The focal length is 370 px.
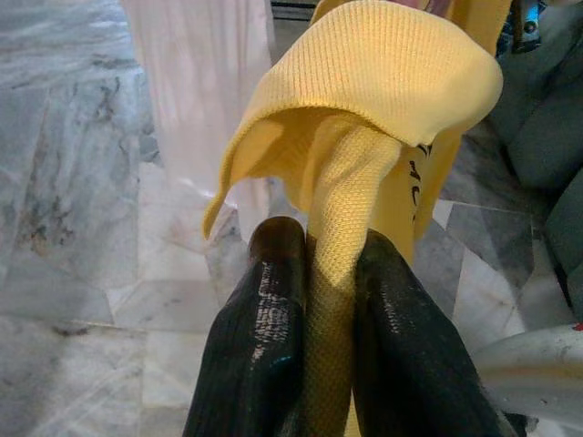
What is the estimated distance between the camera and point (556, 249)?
92.2 centimetres

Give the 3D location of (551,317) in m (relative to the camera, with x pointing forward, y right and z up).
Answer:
(0.881, 0.616, -0.236)

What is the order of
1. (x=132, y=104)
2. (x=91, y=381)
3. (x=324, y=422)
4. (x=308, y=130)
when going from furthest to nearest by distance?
(x=132, y=104)
(x=91, y=381)
(x=308, y=130)
(x=324, y=422)

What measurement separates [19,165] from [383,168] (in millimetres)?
1292

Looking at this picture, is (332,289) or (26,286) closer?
(332,289)

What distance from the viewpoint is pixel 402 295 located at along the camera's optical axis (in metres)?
0.065

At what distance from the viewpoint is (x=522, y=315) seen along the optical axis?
2.924ft

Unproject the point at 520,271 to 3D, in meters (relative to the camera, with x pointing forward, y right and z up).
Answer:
(0.960, 0.590, -0.138)

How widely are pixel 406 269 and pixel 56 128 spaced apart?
54.15 inches

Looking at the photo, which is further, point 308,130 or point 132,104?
point 132,104

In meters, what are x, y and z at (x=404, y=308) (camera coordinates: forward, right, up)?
(0.063, 0.019, -0.015)

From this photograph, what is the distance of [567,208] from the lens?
86.2 cm

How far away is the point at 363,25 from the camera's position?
10.3 centimetres

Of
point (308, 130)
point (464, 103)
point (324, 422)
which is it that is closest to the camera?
point (324, 422)

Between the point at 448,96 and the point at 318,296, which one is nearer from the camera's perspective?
the point at 318,296

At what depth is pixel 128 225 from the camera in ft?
3.185

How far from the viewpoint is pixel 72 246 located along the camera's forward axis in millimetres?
931

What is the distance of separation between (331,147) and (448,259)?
3.193 feet

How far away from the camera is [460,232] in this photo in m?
1.022

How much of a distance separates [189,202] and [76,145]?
1.425 ft

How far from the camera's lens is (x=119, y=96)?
4.165 feet

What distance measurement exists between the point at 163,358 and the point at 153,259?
247mm

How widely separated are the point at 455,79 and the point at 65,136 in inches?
51.35
